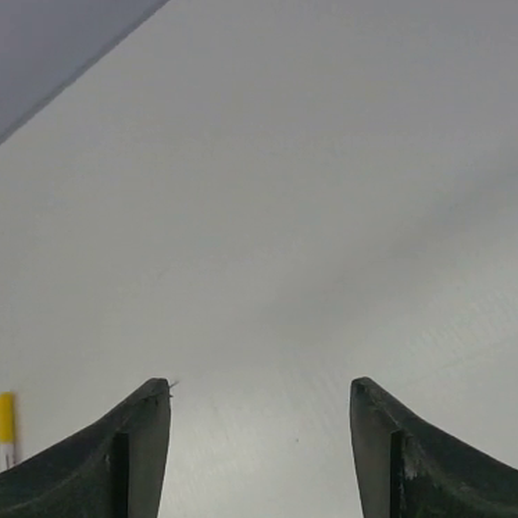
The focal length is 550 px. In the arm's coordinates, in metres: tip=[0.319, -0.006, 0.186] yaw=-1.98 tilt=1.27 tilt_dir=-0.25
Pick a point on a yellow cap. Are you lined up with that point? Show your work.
Yellow cap: pixel (3, 414)
Where the gripper would land if lowered straight down: (407, 456)
Error right in the image ≈ -0.308 m
Error up in the image ≈ 0.047 m
Image right, in the arm's axes = (cos(yaw), sin(yaw)) = (cos(-1.98), sin(-1.98)) = (-0.398, -0.917)
Image up, in the arm's axes = (-sin(yaw), cos(yaw)) = (0.917, -0.398)
Move = error right · image right + error up · image up = -0.308 · (-0.398, -0.917) + 0.047 · (0.917, -0.398) = (0.166, 0.264) m
Goal = tip + move = (0.319, -0.006) + (0.166, 0.264) = (0.485, 0.258) m
Distance to move = √(0.166² + 0.264²) = 0.312 m
Lined up (within 0.02 m)? 0.312 ≥ 0.02, so no
